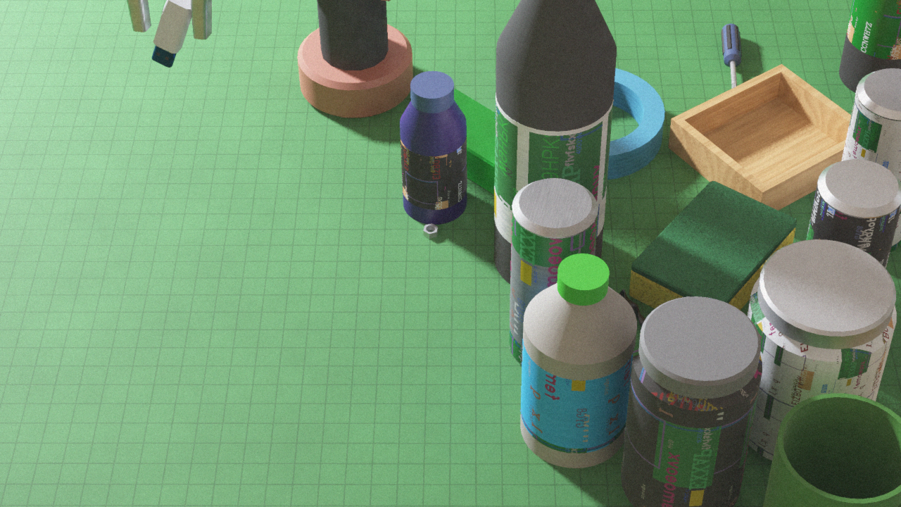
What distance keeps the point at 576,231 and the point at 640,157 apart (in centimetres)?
24.1

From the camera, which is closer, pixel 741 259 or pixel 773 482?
pixel 773 482

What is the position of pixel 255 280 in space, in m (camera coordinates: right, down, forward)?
(-0.137, 0.019, 1.162)

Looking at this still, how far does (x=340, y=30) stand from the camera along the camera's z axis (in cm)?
124.5

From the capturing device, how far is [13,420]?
1.075 meters

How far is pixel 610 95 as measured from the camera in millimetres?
1050

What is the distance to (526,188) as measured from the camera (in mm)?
1029

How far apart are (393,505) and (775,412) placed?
0.789ft

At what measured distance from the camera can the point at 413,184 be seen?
117.8 cm

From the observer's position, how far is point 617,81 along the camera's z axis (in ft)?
4.185

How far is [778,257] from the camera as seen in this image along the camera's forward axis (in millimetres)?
994

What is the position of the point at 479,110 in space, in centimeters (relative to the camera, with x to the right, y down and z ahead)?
(2.2, -10.8, 124.4)

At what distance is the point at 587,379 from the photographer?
982mm

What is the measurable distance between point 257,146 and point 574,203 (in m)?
0.335

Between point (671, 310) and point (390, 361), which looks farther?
point (390, 361)

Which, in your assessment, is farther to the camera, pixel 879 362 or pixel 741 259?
pixel 741 259

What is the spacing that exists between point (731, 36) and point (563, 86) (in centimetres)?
35.8
